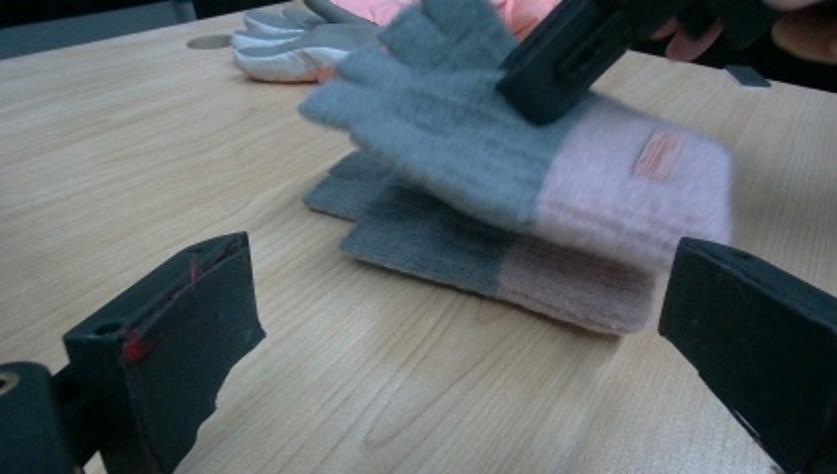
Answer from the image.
1. Estimate the camera's range to the small sewn label. Measure in mm.
139 millimetres
2. What's the minimum gripper opening that fits around the small sewn label? Measure in mm.
10 millimetres
